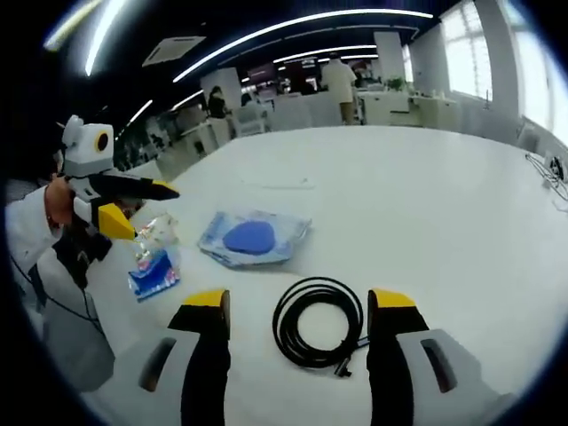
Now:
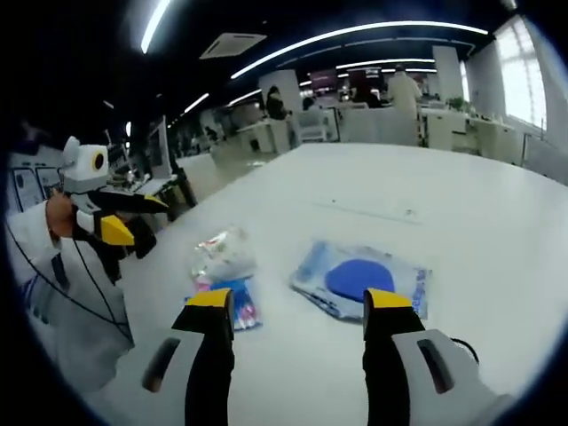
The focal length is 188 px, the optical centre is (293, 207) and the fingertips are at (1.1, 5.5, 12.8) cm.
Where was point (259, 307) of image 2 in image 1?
[178, 269]
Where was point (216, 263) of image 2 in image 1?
[150, 242]
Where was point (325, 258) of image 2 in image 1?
[223, 224]
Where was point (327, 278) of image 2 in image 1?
[224, 239]
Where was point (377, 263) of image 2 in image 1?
[264, 222]
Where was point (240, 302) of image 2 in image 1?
[166, 267]
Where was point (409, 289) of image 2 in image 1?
[287, 239]
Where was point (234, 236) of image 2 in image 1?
[164, 220]
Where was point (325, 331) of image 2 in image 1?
[222, 279]
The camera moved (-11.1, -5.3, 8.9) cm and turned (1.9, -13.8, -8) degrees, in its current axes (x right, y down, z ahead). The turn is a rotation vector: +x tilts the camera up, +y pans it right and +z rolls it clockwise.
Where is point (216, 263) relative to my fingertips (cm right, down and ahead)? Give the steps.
Match in image 1: (150, 242)
Lens distortion: too large to triangulate
Depth ≈ 31.1 cm
Right of the camera ≈ -14.0 cm
Down from the camera ≈ 10.2 cm
Offset = (right, down, depth) - fingertips = (-14.0, 10.2, 31.1) - (1.1, 5.5, 12.8) = (-15.1, 4.7, 18.3) cm
Would closing now pinch that exact spot? no
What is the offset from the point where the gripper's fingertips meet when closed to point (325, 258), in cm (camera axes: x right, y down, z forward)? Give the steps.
Match in image 1: (223, 224)
Lens distortion: too large to triangulate
Depth ≈ 31.4 cm
Right of the camera ≈ 5.4 cm
Down from the camera ≈ 8.9 cm
Offset = (right, down, depth) - fingertips = (5.4, 8.9, 31.4) - (1.1, 5.5, 12.8) = (4.3, 3.4, 18.6) cm
Would closing now pinch that exact spot? no
